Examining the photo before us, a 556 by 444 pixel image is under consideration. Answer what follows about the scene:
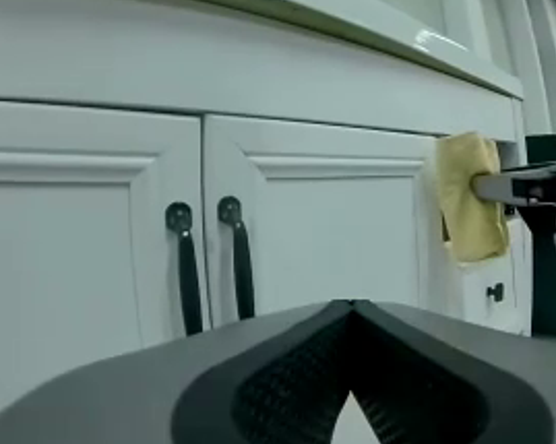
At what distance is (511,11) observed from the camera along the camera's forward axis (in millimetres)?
1757

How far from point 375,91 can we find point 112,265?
0.289 meters

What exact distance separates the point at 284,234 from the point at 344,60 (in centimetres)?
18.4

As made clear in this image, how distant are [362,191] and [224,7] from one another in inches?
8.56

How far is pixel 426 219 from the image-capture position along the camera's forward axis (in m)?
0.359

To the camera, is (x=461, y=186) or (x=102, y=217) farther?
(x=461, y=186)

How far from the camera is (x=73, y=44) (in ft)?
0.590

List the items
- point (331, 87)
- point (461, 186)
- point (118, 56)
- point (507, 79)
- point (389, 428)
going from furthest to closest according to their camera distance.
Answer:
point (507, 79) → point (461, 186) → point (331, 87) → point (118, 56) → point (389, 428)

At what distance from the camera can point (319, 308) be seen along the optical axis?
10.9 centimetres

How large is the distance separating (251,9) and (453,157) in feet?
0.872

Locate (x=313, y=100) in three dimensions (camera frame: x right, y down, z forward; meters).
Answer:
(0.030, -0.111, 0.269)

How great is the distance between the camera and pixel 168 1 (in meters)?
0.202

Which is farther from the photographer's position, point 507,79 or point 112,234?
point 507,79

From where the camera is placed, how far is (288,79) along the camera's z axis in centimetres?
25.6

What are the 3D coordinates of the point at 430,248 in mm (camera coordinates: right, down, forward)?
(188, 40, 365)

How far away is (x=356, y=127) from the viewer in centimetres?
29.8

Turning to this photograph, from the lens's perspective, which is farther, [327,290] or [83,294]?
[327,290]

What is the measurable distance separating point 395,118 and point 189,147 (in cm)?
22.8

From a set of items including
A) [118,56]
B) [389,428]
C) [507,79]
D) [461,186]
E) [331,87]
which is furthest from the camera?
[507,79]

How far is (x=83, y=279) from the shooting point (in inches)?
8.05

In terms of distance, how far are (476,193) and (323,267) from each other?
0.191m

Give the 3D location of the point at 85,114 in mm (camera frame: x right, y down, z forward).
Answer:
(-131, -65, 192)

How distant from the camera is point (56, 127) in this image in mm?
185
